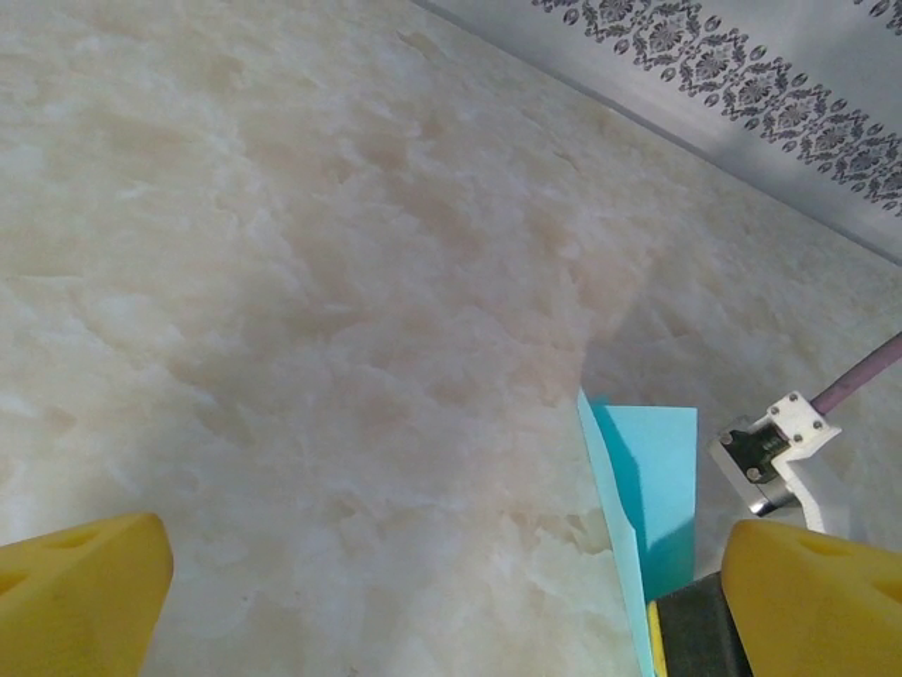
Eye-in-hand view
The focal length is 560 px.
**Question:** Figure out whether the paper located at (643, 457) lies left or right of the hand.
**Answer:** Right

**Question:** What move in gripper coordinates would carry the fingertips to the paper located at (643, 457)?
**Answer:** Right: 106 mm; down: 113 mm; forward: 171 mm

